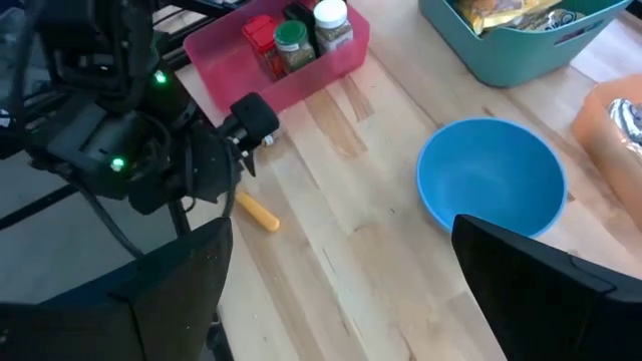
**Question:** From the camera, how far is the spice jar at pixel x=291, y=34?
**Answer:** ~434 mm

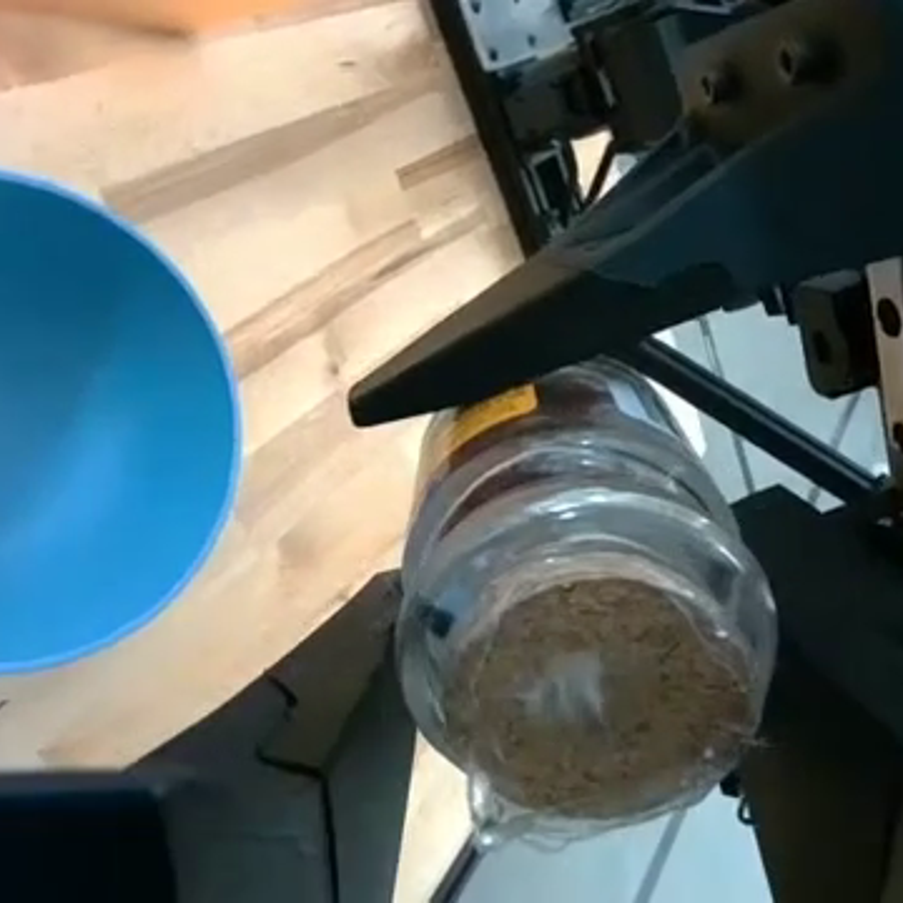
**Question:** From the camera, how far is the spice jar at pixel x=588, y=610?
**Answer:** ~72 mm

